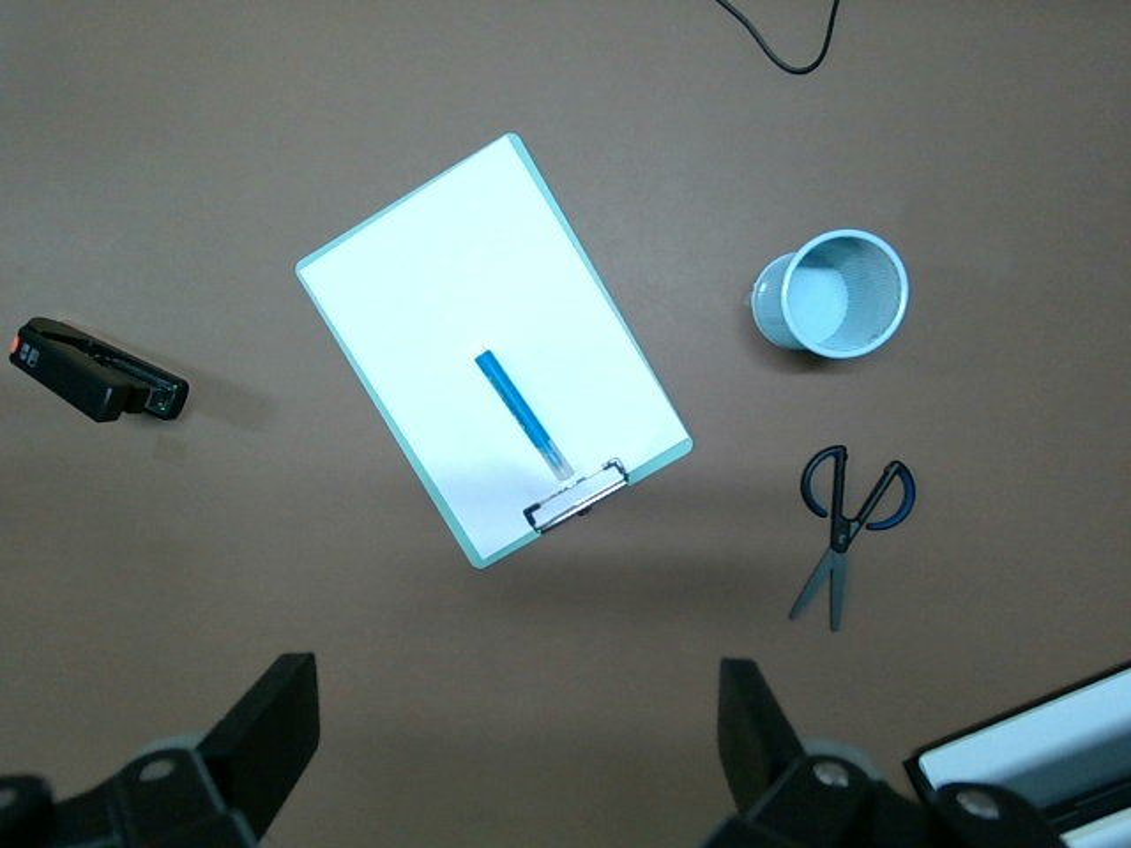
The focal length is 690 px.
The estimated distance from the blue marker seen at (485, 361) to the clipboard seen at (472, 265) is 8.3 cm.
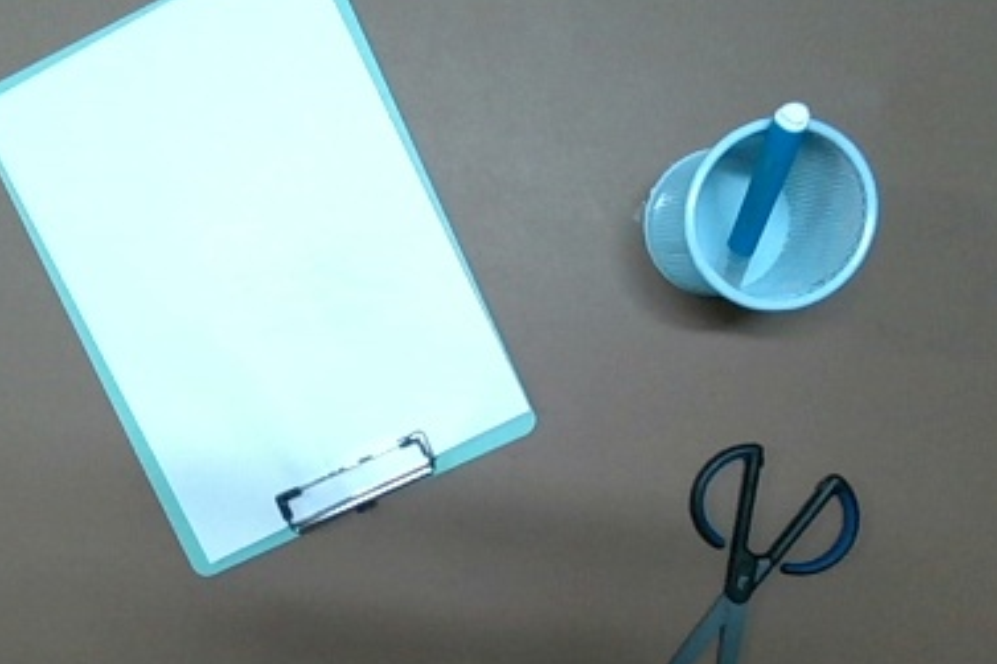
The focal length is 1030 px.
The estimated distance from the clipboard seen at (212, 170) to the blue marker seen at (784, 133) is 30.2 cm.
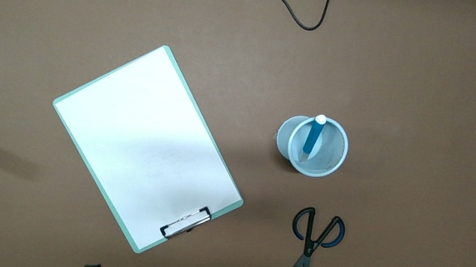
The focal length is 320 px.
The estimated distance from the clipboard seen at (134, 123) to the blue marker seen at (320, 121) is 30.8 cm.
